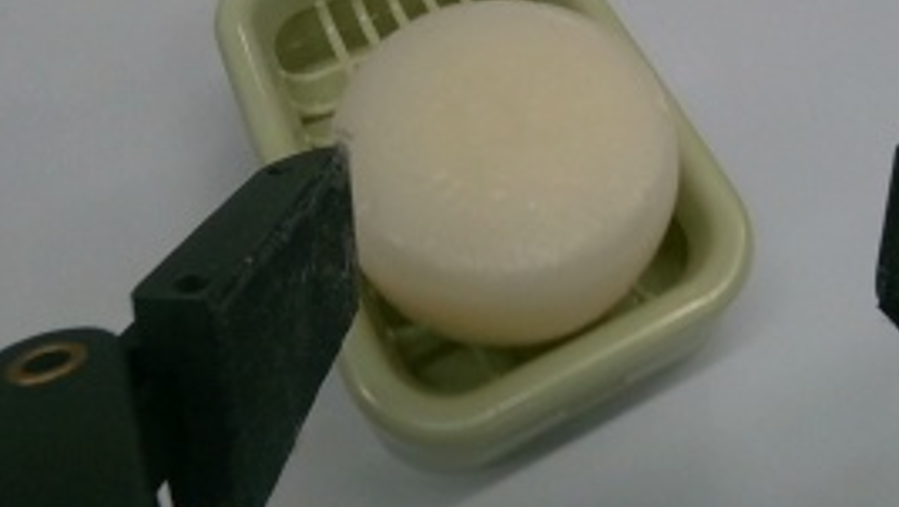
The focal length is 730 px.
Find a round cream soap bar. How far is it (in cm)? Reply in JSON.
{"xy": [508, 162], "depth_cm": 13.6}
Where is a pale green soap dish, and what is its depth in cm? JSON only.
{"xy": [685, 162], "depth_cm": 15.2}
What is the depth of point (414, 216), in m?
0.133
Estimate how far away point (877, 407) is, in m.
0.162
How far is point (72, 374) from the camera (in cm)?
6.2
